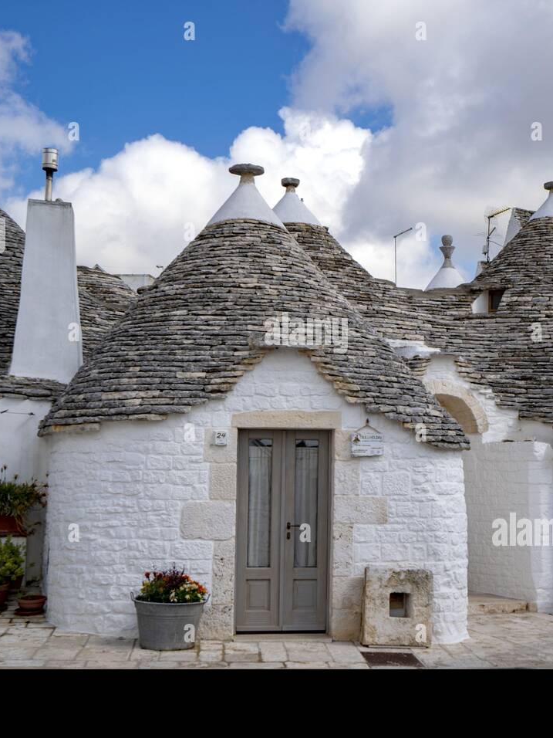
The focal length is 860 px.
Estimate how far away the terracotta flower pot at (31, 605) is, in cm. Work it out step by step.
Opposite edges: (17, 605), (46, 605)
Real span ≈ 33.1 cm
Apparent span = 46 − 17 = 29 px
Depth = focal length × real span / apparent span = 860 × 33.1 / 29 = 981.6 cm
